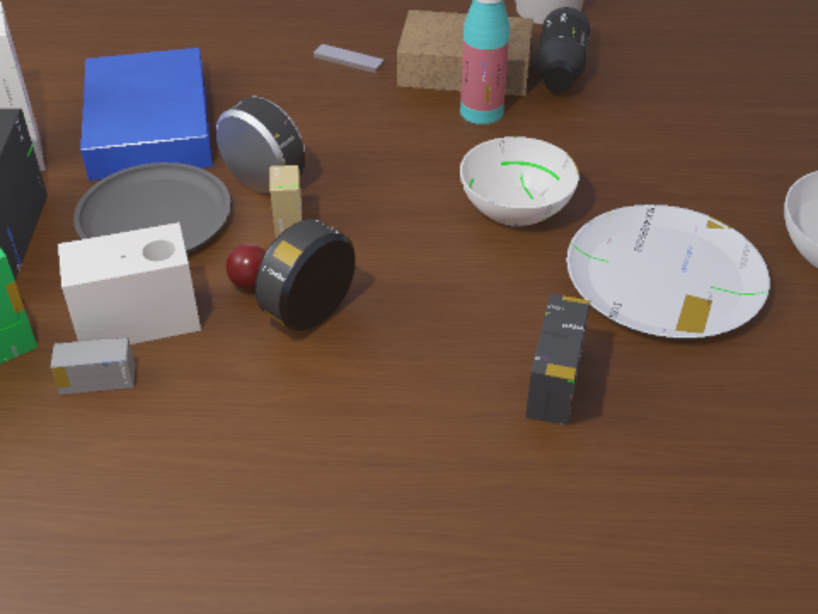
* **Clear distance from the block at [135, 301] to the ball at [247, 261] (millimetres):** 30 mm
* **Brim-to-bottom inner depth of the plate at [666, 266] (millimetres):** 10 mm
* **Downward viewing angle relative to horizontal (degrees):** 44°
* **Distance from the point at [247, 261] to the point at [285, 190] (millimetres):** 74 mm
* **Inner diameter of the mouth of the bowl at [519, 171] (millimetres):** 102 mm
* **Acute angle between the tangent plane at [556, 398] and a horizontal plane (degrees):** 90°
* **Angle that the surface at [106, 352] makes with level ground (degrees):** 1°
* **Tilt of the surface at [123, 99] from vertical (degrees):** 90°
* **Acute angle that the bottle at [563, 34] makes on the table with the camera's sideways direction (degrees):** 80°
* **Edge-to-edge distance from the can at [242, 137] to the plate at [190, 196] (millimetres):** 14 mm
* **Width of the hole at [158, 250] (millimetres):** 25 mm
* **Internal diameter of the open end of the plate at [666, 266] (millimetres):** 162 mm
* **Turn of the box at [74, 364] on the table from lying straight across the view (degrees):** 8°
